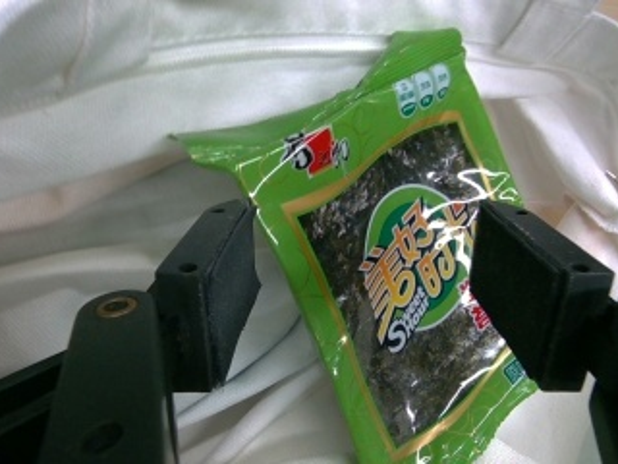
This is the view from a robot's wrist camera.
Is the spot at <518, 379> nearer the camera than the spot at <591, 211>, or is it the reverse? the spot at <518, 379>
Depth to the spot at <402, 308>, please. 13.7 cm
Quick one: depth of the spot at <398, 213>? 13.8 cm
How far is the spot at <362, 443> located from the spot at <483, 319>? 5.9 cm
